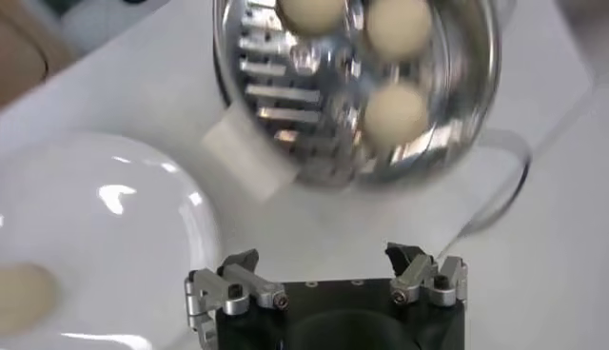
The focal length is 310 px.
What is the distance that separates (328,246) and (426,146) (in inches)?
10.00

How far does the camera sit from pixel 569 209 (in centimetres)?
64.1

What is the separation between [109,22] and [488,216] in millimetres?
1039

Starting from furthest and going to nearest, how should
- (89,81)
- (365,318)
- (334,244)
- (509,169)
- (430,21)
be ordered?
(509,169) > (334,244) > (89,81) > (430,21) > (365,318)

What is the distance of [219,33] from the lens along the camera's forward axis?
28.4 cm

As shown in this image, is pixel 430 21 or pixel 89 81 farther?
pixel 89 81

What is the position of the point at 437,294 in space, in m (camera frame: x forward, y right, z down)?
(0.147, 0.061, 0.053)

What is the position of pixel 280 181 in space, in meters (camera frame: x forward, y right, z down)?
(0.299, -0.026, 0.000)

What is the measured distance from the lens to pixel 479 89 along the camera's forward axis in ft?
1.116

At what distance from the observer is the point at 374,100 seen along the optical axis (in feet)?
1.110

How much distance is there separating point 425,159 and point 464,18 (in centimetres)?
16.8

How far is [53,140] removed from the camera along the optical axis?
39.8 cm

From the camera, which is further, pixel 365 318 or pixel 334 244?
pixel 334 244

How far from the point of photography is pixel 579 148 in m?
0.639

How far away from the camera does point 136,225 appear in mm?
432

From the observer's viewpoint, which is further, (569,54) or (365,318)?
(569,54)

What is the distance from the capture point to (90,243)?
0.418 m

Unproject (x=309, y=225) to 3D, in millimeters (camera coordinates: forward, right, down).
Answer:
(517, 4, 74)

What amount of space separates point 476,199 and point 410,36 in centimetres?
37.2

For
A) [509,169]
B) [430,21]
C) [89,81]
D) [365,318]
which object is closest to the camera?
[365,318]

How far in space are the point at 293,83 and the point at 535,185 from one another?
552 mm

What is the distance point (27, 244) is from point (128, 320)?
161mm

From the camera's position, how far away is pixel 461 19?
35.4cm
